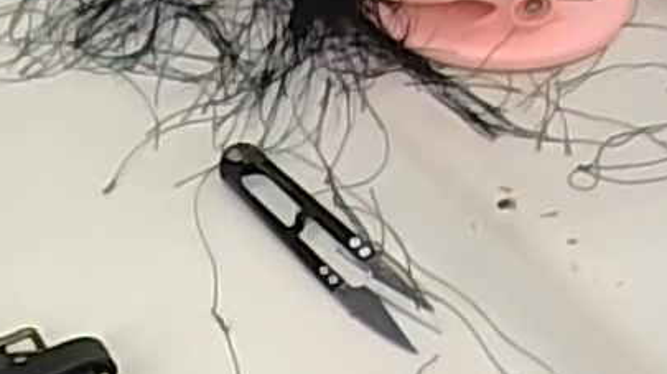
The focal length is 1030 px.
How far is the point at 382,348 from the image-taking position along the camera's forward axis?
1.168 ft

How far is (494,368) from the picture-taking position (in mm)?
351

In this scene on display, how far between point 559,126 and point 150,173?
159 mm

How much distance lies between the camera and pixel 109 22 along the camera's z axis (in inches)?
16.88

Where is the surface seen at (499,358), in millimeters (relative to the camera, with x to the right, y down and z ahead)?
(57, 59, 353)

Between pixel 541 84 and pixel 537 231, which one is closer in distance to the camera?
pixel 537 231

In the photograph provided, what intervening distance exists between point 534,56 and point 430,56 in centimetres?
4.3

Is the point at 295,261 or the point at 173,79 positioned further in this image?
the point at 173,79

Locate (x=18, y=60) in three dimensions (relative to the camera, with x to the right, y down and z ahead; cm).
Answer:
(-12.8, -5.1, 42.2)

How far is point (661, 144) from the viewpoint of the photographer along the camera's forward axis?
15.81 inches

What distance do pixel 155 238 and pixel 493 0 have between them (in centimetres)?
16.0

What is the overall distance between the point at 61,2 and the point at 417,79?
0.499 feet

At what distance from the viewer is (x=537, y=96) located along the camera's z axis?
41.3 centimetres

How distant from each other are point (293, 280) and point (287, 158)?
5.2 cm

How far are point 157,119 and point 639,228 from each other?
0.189 meters

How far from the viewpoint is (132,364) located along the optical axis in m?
0.352

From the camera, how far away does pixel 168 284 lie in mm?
367

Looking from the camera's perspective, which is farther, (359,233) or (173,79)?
(173,79)

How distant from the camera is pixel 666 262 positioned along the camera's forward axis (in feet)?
1.205

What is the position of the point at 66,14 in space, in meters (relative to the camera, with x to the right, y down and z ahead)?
(-0.110, -0.071, 0.431)

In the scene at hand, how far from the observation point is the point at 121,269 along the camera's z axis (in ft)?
1.212
